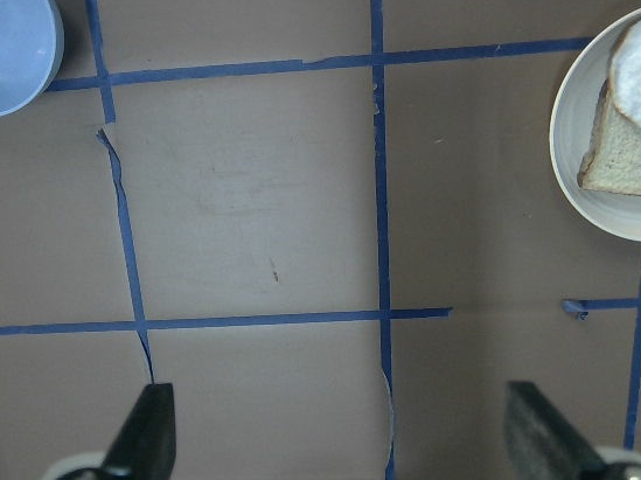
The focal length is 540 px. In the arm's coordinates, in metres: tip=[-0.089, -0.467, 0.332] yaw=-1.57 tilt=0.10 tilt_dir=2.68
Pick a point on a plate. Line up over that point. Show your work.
Plate: pixel (633, 217)
Going straight down, the gripper lands at: (325, 188)
Offset right in the picture ~ 0.266 m
Offset up in the picture ~ -0.028 m
Picture right, in the arm's axes = (cos(yaw), sin(yaw)) = (cos(-1.57), sin(-1.57)) = (0.001, -1.000)
Picture up, in the arm's axes = (-sin(yaw), cos(yaw)) = (1.000, 0.001)
Move = offset right * picture right + offset up * picture up = 0.266 * (0.001, -1.000) + (-0.028) * (1.000, 0.001) = (-0.028, -0.266) m
Target = tip + move = (-0.089, -0.467) + (-0.028, -0.266) = (-0.117, -0.733) m
Length of the move = sqrt((-0.028)**2 + (-0.266)**2) = 0.267 m
Already lined up (within 0.02 m)? 0.267 >= 0.02, so no
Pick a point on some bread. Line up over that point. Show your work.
Bread: pixel (622, 161)
Going straight down, the gripper lands at: (325, 188)
Offset right in the picture ~ 0.248 m
Offset up in the picture ~ 0.022 m
Picture right, in the arm's axes = (cos(yaw), sin(yaw)) = (cos(-1.57), sin(-1.57)) = (0.001, -1.000)
Picture up, in the arm's axes = (-sin(yaw), cos(yaw)) = (1.000, 0.001)
Move = offset right * picture right + offset up * picture up = 0.248 * (0.001, -1.000) + 0.022 * (1.000, 0.001) = (0.022, -0.248) m
Target = tip + move = (-0.089, -0.467) + (0.022, -0.248) = (-0.067, -0.715) m
Length of the move = sqrt(0.022**2 + (-0.248)**2) = 0.249 m
Already lined up (within 0.02 m)? 0.249 >= 0.02, so no
